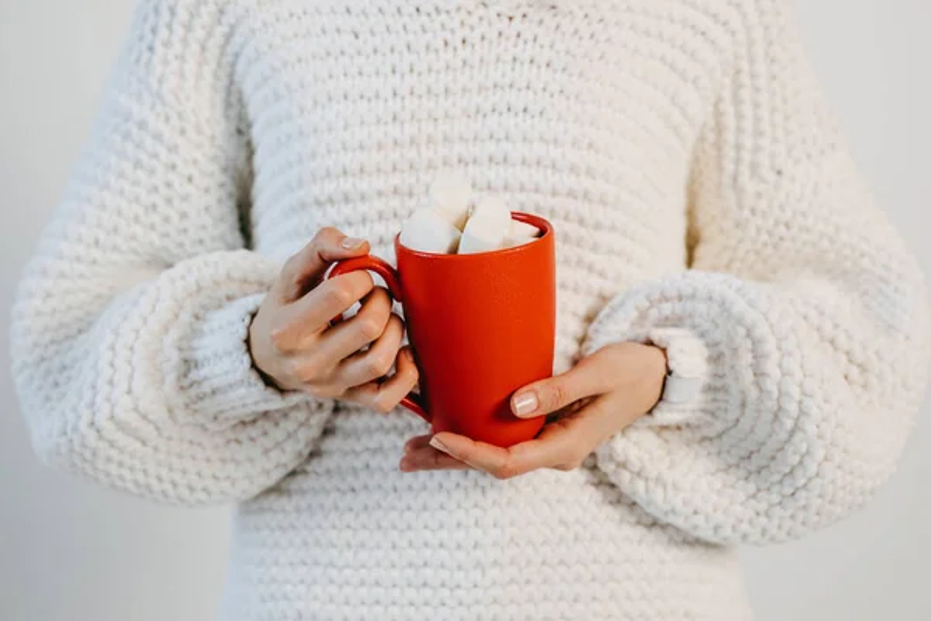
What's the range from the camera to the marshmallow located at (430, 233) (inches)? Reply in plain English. About 34.3 inches from the camera.
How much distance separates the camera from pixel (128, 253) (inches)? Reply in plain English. The camera is 44.5 inches from pixel (128, 253).
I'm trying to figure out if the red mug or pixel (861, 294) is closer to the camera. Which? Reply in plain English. The closer one is the red mug.
